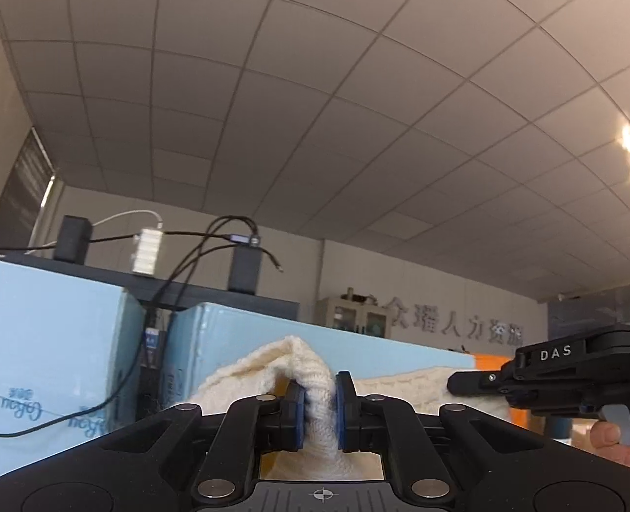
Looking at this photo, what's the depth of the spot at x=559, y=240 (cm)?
I'd say 349.8 centimeters.
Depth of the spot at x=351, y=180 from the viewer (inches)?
Approximately 126.2 inches.
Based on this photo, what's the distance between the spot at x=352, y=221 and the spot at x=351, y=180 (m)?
It comes to 0.843 meters.
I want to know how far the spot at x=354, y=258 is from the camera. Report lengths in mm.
Approximately 4615 millimeters.
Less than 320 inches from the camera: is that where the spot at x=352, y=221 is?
yes
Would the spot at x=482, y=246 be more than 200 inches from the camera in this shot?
no
